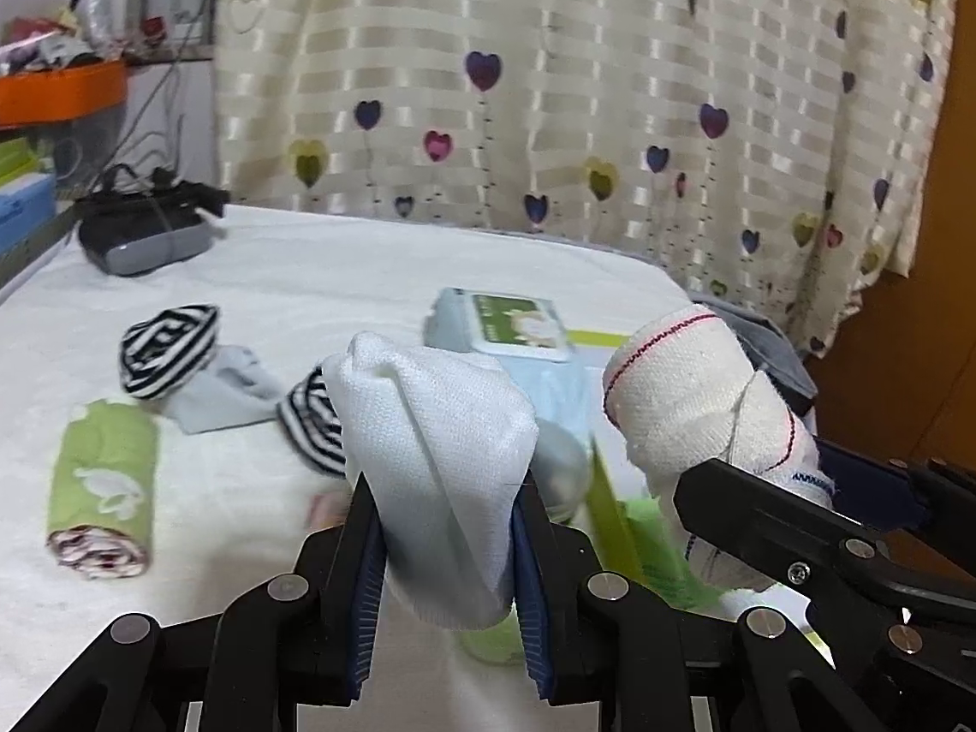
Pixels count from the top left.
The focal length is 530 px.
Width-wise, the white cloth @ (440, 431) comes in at 3.3 centimeters.
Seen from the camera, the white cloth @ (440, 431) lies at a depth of 9.4 centimeters.
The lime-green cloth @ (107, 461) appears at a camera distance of 24.5 centimeters.
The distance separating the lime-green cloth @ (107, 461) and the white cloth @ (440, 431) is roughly 24.3 centimeters.
